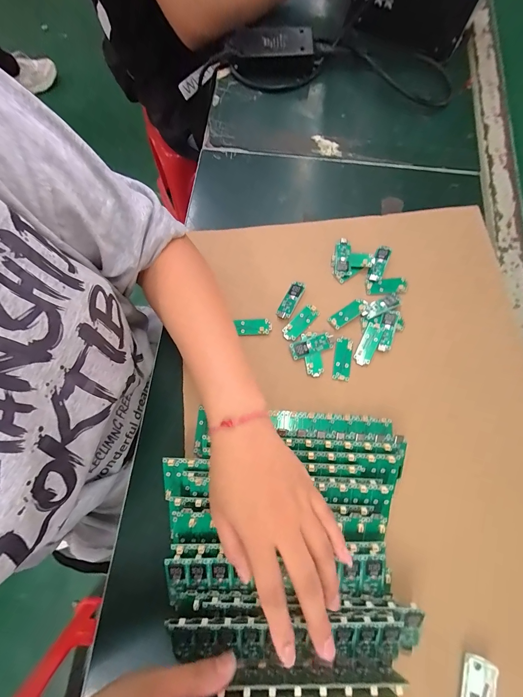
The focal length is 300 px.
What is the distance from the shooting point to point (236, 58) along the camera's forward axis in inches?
17.37

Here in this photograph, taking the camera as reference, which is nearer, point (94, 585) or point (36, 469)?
point (36, 469)

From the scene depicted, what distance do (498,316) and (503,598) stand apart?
0.299 meters

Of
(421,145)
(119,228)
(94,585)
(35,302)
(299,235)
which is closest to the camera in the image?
(35,302)

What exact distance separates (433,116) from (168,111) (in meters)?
0.549

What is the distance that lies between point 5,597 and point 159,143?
143.5 centimetres

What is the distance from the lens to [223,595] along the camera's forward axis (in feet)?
0.839

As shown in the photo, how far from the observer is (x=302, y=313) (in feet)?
1.159

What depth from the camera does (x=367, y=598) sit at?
25.7cm

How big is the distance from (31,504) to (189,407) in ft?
0.500

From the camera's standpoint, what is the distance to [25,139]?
0.596 feet

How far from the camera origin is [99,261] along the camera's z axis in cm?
24.4

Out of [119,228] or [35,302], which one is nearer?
[35,302]

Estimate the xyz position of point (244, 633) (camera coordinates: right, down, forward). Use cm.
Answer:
(-1.4, 23.2, 24.2)

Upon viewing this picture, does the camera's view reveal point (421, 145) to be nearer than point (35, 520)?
No

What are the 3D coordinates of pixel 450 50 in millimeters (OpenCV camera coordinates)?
(277, -438, 436)

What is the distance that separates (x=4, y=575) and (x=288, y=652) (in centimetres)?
19.0

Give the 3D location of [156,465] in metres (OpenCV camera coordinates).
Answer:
(-0.134, 0.149, 0.377)

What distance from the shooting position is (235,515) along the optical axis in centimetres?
21.5

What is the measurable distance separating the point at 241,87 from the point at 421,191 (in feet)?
1.024

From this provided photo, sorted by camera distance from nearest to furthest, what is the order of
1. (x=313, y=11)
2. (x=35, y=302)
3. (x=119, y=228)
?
(x=35, y=302) < (x=119, y=228) < (x=313, y=11)

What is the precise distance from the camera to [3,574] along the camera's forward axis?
190mm

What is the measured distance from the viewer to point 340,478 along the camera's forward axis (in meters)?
0.278
